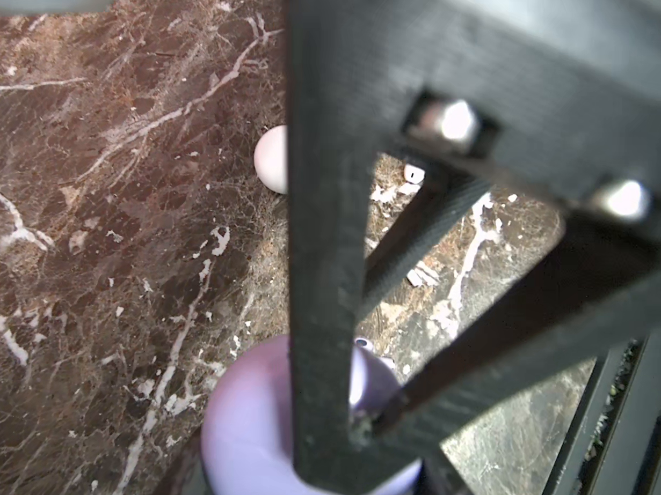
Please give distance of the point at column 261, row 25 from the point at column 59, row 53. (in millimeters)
About 172mm.
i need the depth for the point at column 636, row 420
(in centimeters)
Maybe 24.3cm.
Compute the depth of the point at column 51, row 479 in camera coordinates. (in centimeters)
About 20.7cm.
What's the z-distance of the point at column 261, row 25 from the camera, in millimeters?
Its depth is about 312mm.
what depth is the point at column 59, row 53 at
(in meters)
It's 0.291m away.
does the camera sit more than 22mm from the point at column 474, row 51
yes
